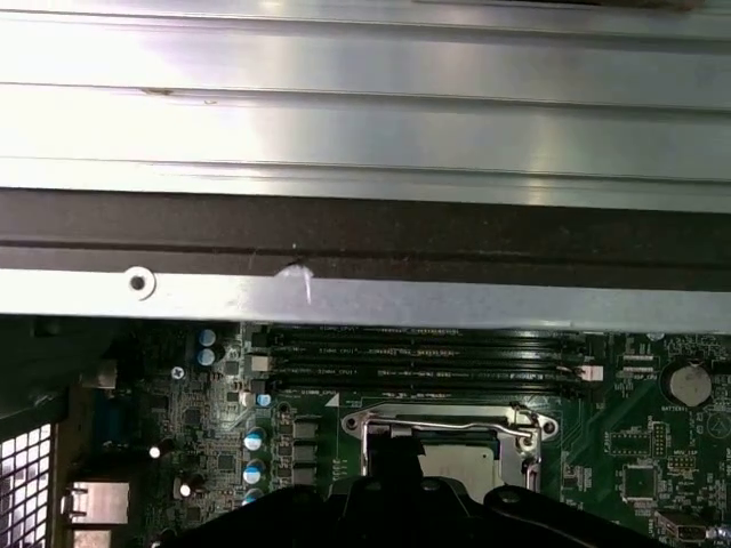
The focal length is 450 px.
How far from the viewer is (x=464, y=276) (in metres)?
0.067

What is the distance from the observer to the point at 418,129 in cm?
23.8

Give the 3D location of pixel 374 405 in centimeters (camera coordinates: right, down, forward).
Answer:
(0.4, 5.9, 21.2)

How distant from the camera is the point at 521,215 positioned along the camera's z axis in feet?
0.218

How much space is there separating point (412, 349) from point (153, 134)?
174mm

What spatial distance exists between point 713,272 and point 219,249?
74 millimetres

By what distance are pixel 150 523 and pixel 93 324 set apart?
4.55 inches

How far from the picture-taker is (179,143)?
0.774 ft

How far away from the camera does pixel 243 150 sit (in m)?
0.237

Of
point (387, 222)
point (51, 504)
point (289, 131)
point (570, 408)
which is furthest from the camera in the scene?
point (289, 131)

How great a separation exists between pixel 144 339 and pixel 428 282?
0.187 metres

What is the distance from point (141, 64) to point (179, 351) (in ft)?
0.494

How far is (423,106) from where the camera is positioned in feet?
0.779

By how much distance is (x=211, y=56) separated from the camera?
23.4cm

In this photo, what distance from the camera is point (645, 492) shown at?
0.215m

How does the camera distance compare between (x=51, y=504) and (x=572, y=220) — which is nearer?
(x=572, y=220)

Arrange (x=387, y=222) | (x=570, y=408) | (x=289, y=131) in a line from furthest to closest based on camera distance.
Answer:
(x=289, y=131)
(x=570, y=408)
(x=387, y=222)

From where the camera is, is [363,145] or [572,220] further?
[363,145]

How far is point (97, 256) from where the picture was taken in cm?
6.6

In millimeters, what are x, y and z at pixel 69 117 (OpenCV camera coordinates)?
(-154, -85, 233)

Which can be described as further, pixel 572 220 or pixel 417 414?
pixel 417 414

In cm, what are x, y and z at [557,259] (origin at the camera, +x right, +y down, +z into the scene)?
(2.9, -0.3, 6.7)

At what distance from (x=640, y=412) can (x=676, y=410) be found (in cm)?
1.8
